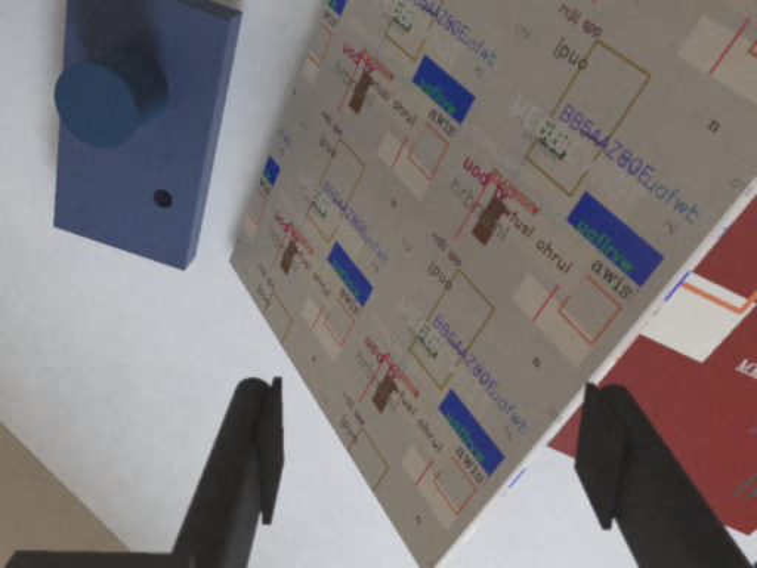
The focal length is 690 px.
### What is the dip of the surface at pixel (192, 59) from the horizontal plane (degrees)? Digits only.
0

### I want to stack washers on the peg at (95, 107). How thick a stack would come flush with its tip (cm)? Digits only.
2

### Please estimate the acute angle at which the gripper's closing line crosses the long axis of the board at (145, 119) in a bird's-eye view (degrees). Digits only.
74

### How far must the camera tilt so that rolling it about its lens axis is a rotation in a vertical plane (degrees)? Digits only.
58

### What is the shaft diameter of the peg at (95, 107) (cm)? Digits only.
2

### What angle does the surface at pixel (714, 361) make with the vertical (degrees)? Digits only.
90

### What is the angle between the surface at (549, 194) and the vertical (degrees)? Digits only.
43

